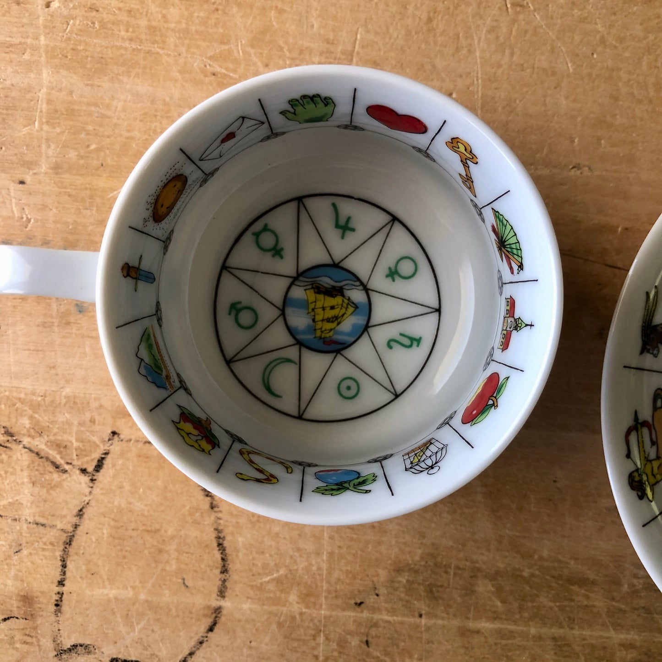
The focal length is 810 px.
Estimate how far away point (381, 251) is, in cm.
19.7
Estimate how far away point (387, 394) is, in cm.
19.7
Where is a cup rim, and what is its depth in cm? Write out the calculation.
Location: (109, 322)
Opposite edges: (112, 210), (543, 382)
Apparent size = sqrt((543 - 112)^2 + (382 - 210)^2) = 464 px
Actual size: about 9.0 cm
Distance = focal length * actual size / apparent size = 810 * 9.0 / 464 = 15.7 cm
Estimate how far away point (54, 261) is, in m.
0.162
